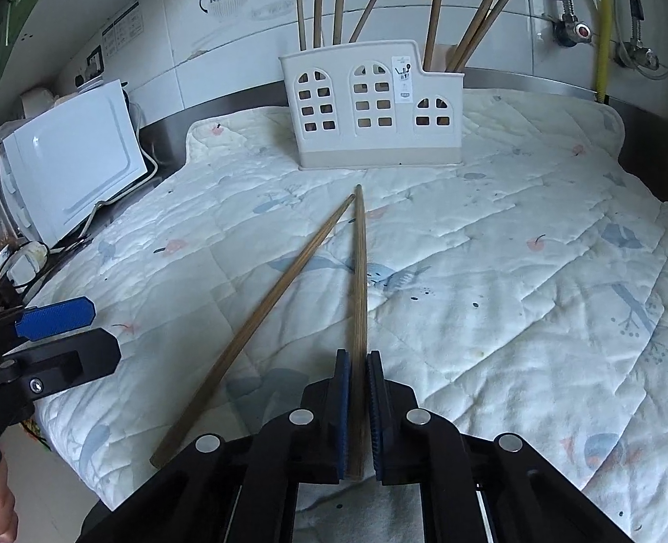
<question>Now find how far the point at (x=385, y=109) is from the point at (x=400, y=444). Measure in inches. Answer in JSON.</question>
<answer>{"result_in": 11.9}</answer>
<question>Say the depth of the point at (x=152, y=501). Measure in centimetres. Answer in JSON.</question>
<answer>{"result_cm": 4.3}</answer>
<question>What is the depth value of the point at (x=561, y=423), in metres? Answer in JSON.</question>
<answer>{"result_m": 0.082}</answer>
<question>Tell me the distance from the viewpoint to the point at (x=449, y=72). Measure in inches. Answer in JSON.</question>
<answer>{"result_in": 9.5}</answer>
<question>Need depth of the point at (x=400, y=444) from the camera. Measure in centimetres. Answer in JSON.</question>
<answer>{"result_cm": 6.8}</answer>
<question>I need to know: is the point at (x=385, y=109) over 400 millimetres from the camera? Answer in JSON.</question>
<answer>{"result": false}</answer>
